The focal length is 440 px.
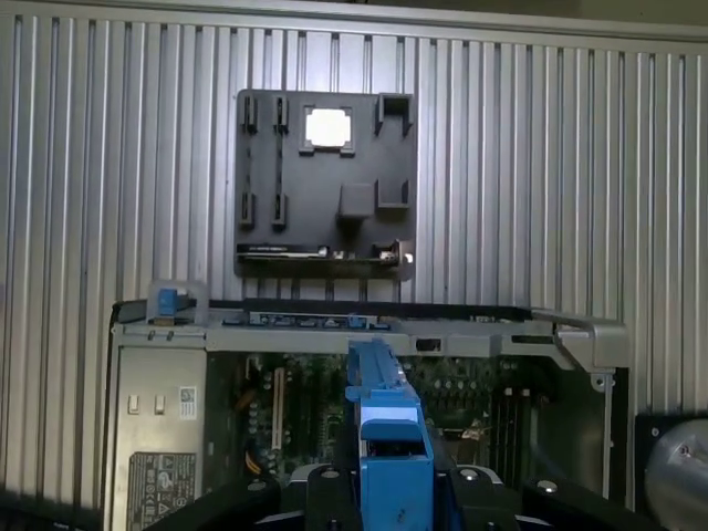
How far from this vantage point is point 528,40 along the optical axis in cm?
53.3

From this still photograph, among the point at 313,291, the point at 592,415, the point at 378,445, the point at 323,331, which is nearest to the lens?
the point at 378,445

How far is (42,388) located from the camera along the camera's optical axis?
487 mm

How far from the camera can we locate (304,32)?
1.688 feet

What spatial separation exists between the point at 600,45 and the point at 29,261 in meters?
0.730

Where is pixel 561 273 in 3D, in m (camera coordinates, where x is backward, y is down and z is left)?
(-0.527, 0.004, -0.253)

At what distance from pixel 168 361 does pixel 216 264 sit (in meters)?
0.184

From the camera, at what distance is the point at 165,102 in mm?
500

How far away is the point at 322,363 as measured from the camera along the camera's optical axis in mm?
485

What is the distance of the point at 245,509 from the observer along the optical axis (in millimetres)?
86

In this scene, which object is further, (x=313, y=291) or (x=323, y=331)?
(x=313, y=291)

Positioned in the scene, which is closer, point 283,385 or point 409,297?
point 283,385

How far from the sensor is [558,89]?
53.5 centimetres

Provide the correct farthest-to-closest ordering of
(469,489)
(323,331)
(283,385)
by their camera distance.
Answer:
1. (283,385)
2. (323,331)
3. (469,489)

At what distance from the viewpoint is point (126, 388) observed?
329 mm

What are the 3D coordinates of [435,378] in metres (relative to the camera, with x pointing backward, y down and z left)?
(-0.493, 0.123, -0.093)

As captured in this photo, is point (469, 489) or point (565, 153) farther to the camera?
point (565, 153)

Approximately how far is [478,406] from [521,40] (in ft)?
1.462

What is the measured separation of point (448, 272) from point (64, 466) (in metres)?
0.490

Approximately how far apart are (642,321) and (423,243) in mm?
290

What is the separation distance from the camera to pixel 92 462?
0.486 metres

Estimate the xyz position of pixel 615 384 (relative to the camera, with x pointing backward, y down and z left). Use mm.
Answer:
(-352, 93, -214)

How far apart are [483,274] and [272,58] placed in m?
0.358
